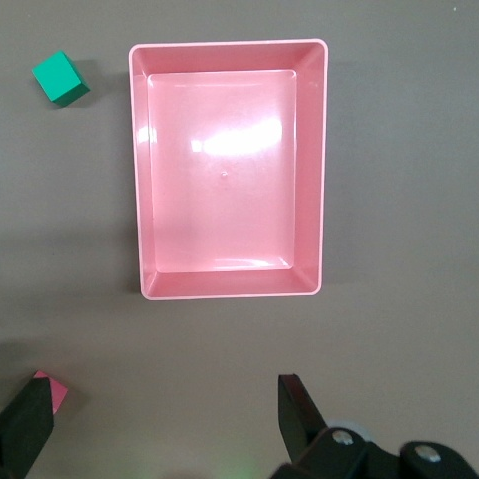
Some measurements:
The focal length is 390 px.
- Set the gripper width for the green cube near column 59, row 77: how wide is it?
- About 5.2 cm.
- What's the distance to the shallow pink plastic tray near column 230, row 115 from the camera position?
- About 56.7 cm.
- distance the shallow pink plastic tray near column 230, row 115 and the green cube near column 59, row 77
- About 24.2 cm.
